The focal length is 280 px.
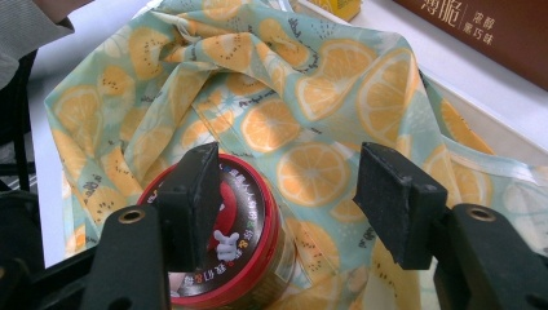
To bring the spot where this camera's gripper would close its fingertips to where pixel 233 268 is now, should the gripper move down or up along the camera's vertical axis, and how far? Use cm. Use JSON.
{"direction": "down", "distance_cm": 3.5}

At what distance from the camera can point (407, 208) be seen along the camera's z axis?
0.071m

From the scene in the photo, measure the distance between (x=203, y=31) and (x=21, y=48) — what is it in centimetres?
20.7

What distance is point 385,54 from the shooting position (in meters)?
0.122

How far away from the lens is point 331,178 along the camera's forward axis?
19.2cm

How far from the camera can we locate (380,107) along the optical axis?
0.420 ft

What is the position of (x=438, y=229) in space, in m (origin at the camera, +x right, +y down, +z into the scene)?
(0.040, 0.018, 0.068)

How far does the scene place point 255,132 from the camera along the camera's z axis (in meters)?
0.226

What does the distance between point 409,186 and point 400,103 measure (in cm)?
6.7

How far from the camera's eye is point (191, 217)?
0.068 m

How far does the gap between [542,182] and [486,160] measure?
1.8 cm

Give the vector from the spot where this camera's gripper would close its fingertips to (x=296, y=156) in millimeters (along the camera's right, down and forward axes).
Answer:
(8, -5, 94)

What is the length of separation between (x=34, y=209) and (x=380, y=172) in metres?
0.412

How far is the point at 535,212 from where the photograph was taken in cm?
9.9

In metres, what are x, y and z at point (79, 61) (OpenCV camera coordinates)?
(-0.245, -0.118, 0.353)

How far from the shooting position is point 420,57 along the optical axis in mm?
231

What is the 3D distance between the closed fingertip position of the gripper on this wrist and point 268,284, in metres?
0.055

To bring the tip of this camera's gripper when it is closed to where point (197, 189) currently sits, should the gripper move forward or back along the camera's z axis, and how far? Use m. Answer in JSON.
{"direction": "back", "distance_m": 0.042}

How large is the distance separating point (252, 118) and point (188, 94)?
0.062m

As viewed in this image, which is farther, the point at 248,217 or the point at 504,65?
the point at 504,65

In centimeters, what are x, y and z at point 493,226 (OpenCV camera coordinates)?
(4.8, 1.6, 6.1)

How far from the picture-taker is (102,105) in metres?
0.204

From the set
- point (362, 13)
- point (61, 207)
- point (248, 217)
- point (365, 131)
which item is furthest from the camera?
point (362, 13)

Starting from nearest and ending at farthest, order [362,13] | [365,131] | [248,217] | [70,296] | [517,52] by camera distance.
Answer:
[70,296] → [248,217] → [365,131] → [517,52] → [362,13]

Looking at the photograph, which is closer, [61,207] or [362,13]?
[61,207]

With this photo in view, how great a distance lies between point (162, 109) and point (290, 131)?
3.95 inches

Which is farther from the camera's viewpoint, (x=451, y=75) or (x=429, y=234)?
(x=451, y=75)
